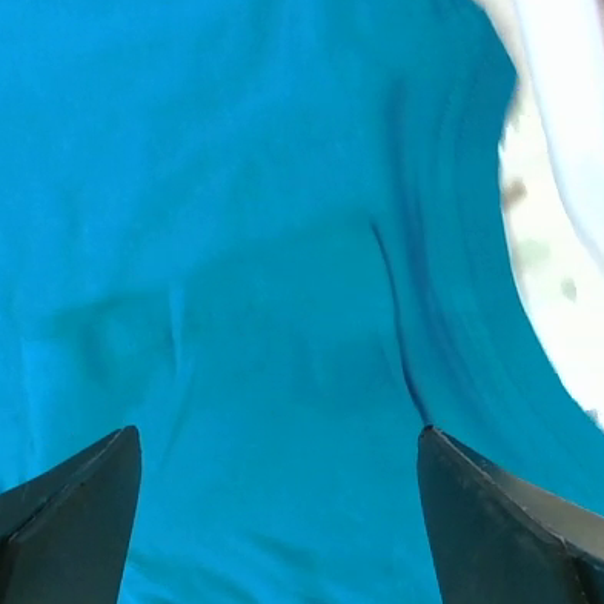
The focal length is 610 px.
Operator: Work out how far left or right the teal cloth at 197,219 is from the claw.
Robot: Left by 3.2 cm
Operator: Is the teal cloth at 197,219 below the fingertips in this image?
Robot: No
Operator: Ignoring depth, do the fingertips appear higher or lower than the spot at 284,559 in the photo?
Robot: Higher
